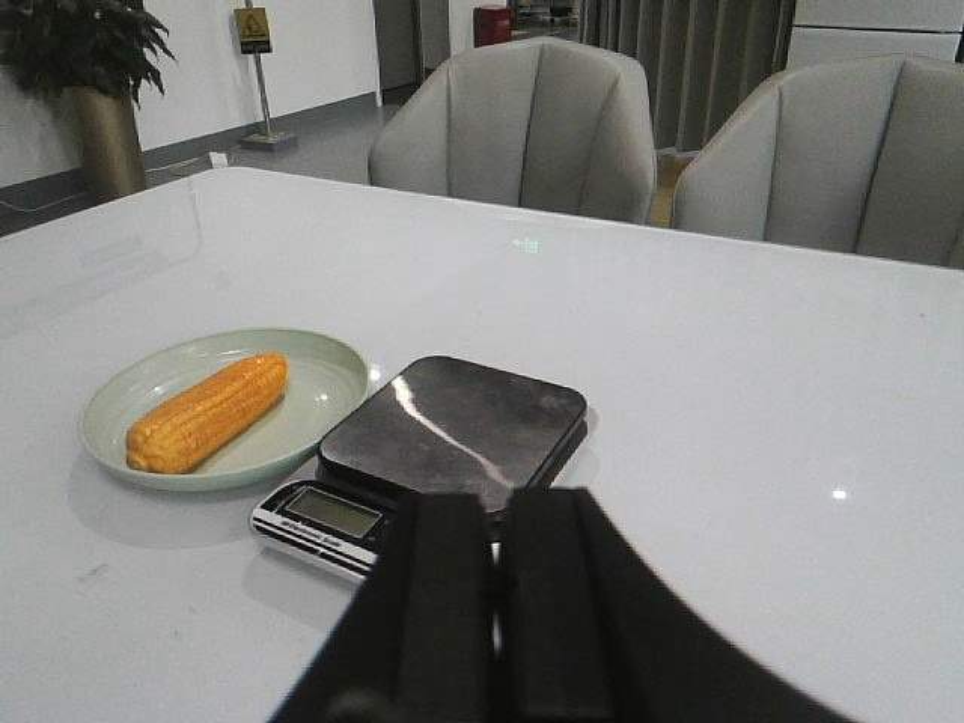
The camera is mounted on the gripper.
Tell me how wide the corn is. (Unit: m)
Width-wise, the corn comes in at 0.044 meters.
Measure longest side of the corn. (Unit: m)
The longest measurement of the corn is around 0.131 meters.
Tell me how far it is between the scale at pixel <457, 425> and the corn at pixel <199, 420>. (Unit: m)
Measured point to point, the scale at pixel <457, 425> and the corn at pixel <199, 420> are 0.168 meters apart.
